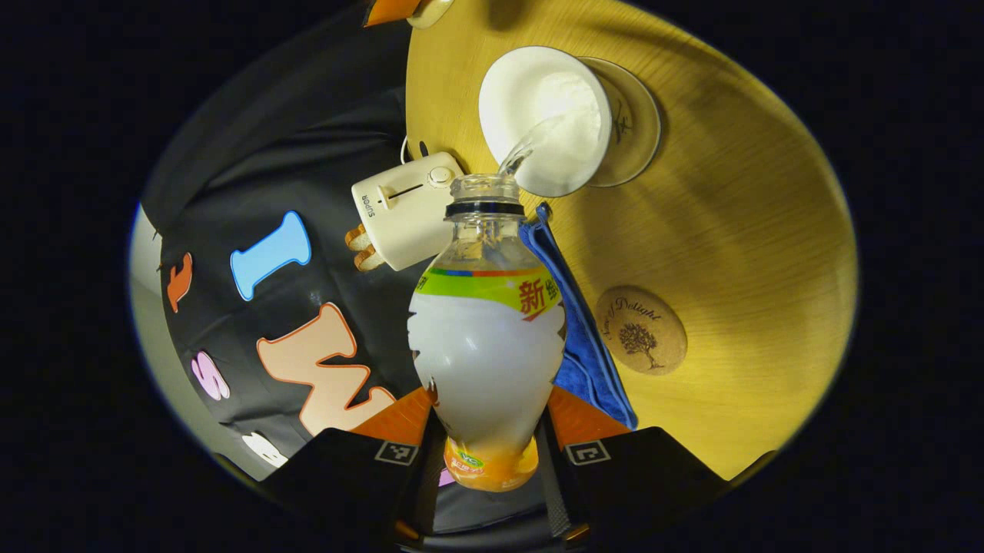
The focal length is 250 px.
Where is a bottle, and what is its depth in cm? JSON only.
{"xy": [487, 323], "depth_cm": 8.1}
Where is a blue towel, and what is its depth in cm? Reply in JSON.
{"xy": [589, 379], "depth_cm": 27.1}
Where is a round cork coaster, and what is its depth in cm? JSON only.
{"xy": [640, 327], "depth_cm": 18.2}
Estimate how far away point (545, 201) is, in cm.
22.5
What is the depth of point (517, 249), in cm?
9.8
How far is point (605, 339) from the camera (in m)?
0.23
